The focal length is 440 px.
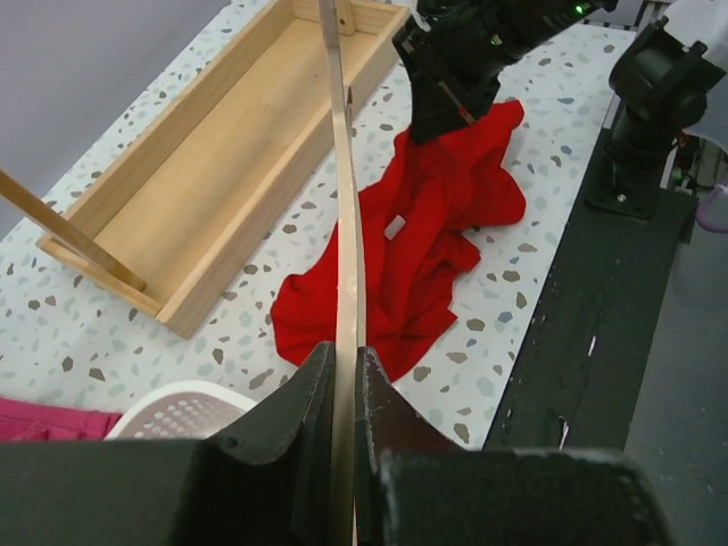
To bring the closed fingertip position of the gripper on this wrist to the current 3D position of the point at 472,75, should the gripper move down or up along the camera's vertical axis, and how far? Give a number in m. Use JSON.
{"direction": "up", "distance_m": 0.189}

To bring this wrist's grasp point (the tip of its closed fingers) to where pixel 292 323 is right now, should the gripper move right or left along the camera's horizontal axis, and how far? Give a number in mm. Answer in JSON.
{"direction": "left", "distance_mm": 70}

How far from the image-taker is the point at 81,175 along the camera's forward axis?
67.0cm

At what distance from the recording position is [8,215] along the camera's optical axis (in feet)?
2.123

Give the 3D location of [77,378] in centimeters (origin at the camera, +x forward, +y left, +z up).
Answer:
(50.8, 34.0, -11.8)

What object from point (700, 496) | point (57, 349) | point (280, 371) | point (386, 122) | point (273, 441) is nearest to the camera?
point (273, 441)

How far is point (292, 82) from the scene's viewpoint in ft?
2.264

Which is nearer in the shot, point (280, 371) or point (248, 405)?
point (248, 405)

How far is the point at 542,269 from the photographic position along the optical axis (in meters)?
0.489

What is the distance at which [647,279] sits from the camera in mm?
460

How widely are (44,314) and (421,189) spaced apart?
497 millimetres

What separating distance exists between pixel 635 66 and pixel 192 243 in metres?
0.533

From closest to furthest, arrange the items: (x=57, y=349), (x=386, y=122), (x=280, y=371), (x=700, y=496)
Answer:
(x=700, y=496) → (x=280, y=371) → (x=57, y=349) → (x=386, y=122)

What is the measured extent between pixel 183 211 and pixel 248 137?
0.146 metres

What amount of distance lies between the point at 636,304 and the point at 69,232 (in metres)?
0.577

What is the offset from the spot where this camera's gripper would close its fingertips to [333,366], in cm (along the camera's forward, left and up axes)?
(-3.3, 0.2, 0.1)

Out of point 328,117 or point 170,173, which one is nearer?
point 328,117

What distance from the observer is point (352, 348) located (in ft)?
0.424

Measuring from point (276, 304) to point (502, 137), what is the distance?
0.324m

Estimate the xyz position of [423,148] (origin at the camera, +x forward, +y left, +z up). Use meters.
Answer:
(0.461, -0.055, 0.133)

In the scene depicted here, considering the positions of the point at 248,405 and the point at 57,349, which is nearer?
the point at 248,405

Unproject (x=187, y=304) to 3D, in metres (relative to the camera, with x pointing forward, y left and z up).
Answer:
(0.484, 0.202, -0.030)

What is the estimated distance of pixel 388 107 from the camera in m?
0.642

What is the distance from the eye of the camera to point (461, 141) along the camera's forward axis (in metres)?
0.528

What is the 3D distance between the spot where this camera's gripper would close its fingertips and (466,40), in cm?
29.1

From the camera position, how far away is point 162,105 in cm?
72.2

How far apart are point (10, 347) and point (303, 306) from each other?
397 mm
